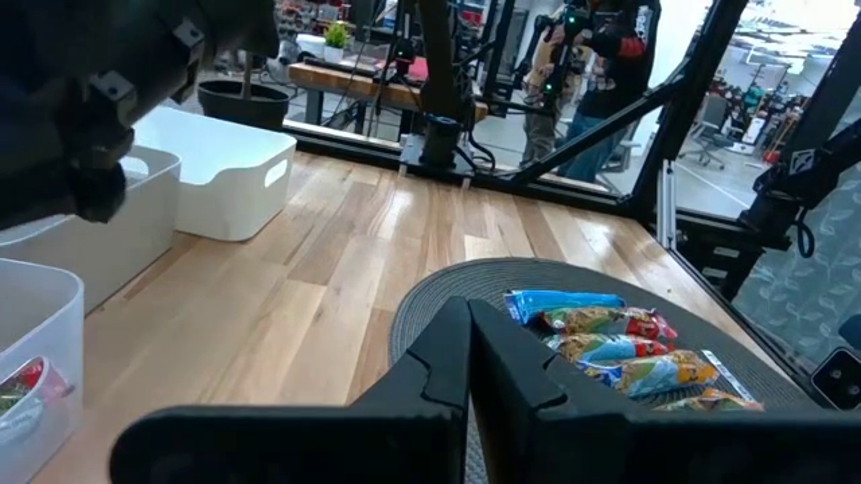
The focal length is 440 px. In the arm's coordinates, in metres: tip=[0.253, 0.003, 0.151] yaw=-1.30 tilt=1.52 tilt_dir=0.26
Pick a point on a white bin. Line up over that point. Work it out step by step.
White bin: at (41, 289)
Spot straight below the gripper: below the image
Gap right in the image ≈ -0.204 m
Gap up in the image ≈ 0.104 m
Image right, in the arm's axes = (cos(yaw), sin(yaw)) = (cos(-1.30), sin(-1.30)) = (0.267, -0.964)
Image up, in the arm's axes = (-sin(yaw), cos(yaw)) = (0.964, 0.267)
Move = gap right × image right + gap up × image up = -0.204 × (0.267, -0.964) + 0.104 × (0.964, 0.267) = (0.046, 0.224) m
New position = tip + move = (0.253, 0.003) + (0.046, 0.224) = (0.299, 0.227) m
Length of the move = √(0.046² + 0.224²) = 0.229 m
Lined up to begin with (within 0.02 m)? 0.229 ≥ 0.02, so no
